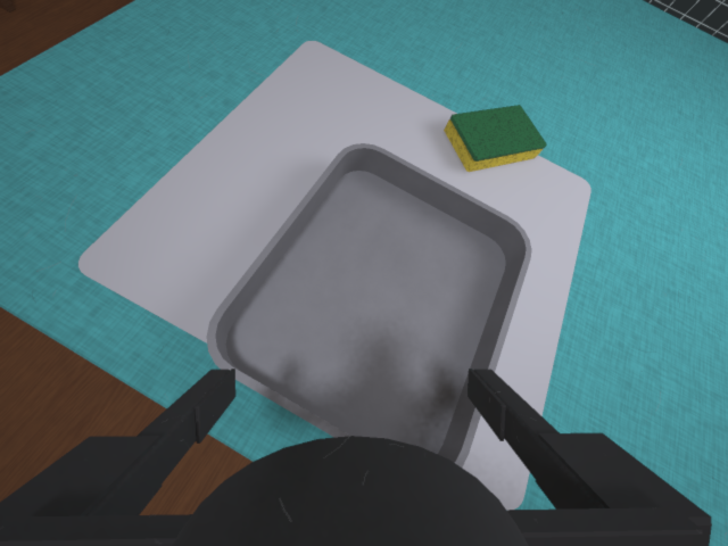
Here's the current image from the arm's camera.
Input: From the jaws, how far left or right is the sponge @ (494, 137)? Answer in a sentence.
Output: The horizontal offset in the image from the tool tip to the sponge @ (494, 137) is 17.0 cm to the right.
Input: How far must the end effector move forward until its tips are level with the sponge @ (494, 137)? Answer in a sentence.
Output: Along the gripper's pointing direction, the sponge @ (494, 137) lies ahead of the fingertips by 25.5 cm.
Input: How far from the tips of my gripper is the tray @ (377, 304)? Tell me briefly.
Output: Measured from the fingertips, the tray @ (377, 304) is 15.9 cm away.
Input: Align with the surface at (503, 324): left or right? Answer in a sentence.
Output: For alignment with the surface at (503, 324), the direction of travel is right.
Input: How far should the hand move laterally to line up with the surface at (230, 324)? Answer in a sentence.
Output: The left/right displacement of the surface at (230, 324) relative to the tool tip is 10.3 cm to the left.
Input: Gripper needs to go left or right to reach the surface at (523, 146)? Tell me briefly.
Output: Measured against the claw, the surface at (523, 146) lies right.
